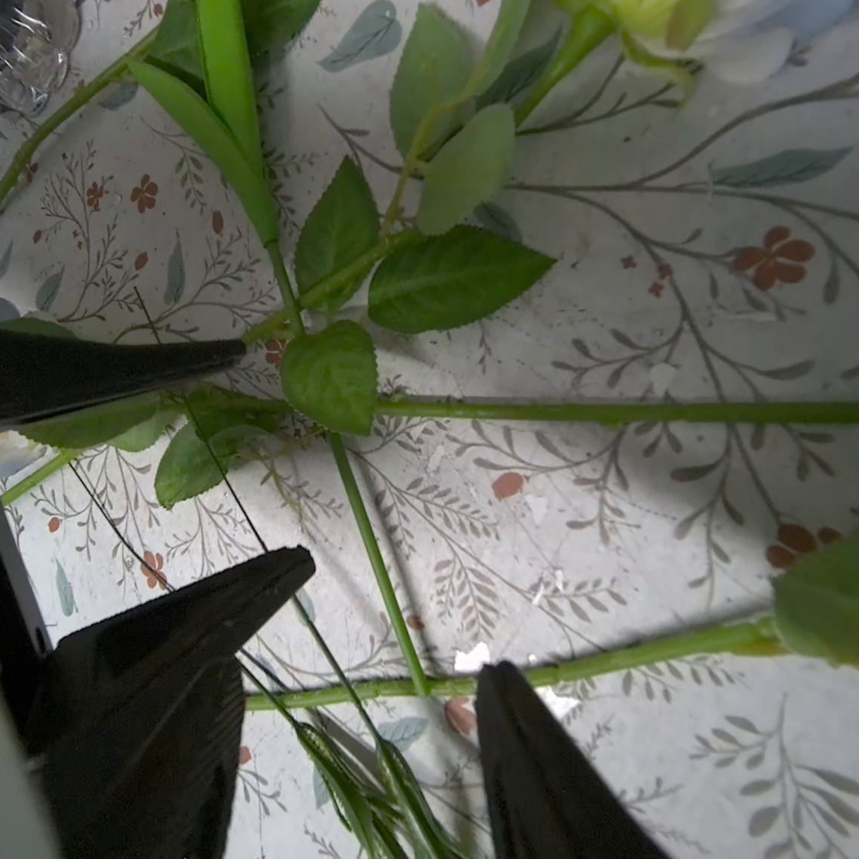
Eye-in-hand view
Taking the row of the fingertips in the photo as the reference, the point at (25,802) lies below it.
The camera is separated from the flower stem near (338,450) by 19 centimetres.
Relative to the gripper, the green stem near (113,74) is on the left.
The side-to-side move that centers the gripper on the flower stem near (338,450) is 1 centimetre left.
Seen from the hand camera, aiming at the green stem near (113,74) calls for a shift up.
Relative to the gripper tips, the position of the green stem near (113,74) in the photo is higher.
